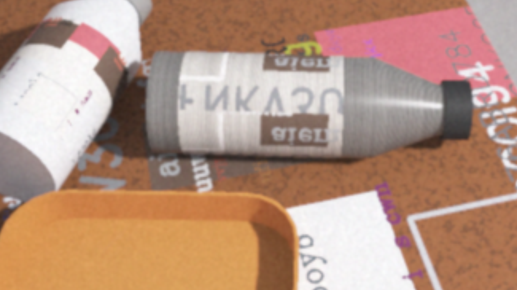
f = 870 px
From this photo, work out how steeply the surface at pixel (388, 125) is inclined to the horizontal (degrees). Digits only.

66

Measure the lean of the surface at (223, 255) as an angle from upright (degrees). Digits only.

90

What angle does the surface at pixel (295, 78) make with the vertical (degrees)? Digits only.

78

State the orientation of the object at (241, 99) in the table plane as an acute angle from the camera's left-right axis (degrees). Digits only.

4

